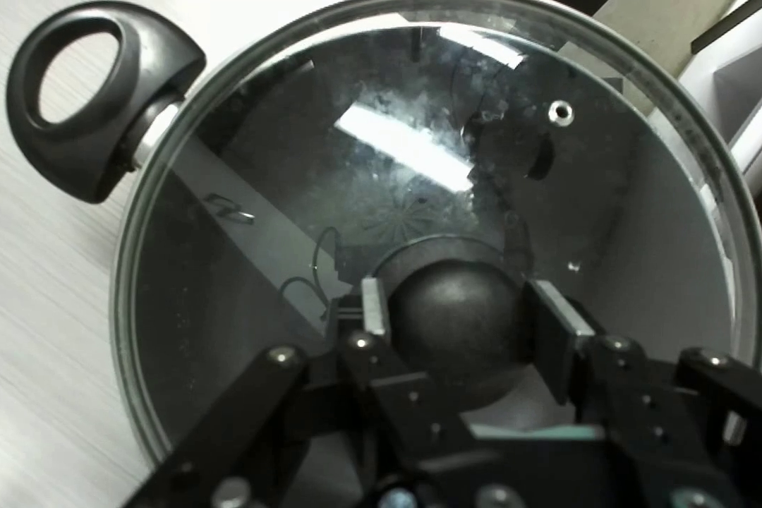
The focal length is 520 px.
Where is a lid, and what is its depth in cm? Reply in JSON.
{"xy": [411, 122], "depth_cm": 20.4}
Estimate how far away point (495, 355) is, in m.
0.159
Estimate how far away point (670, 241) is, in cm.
20.7
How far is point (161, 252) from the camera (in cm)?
21.0
